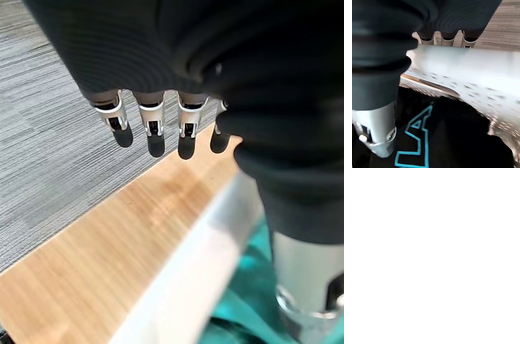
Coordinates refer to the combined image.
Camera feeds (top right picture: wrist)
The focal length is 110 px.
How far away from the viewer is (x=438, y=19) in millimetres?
76

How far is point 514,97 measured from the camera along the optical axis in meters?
0.078

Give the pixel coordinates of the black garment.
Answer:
(446, 140)

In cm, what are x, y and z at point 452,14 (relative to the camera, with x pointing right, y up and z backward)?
(1.1, 4.5, -7.5)

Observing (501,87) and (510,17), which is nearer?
(501,87)

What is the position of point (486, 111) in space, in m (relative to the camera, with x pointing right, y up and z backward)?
(0.060, -0.033, -0.130)

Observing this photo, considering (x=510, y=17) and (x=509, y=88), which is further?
(x=510, y=17)

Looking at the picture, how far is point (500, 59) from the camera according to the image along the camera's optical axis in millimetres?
74

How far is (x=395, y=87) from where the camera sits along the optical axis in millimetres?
61

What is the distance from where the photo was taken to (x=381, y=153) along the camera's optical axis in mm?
81

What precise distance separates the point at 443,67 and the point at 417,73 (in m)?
0.042

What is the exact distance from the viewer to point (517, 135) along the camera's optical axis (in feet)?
0.466

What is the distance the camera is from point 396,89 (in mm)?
63

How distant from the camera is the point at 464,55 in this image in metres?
0.081

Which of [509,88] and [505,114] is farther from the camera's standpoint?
[505,114]

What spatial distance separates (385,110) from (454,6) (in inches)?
2.89

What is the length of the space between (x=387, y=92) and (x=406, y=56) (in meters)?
0.022

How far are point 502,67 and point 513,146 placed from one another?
151 mm
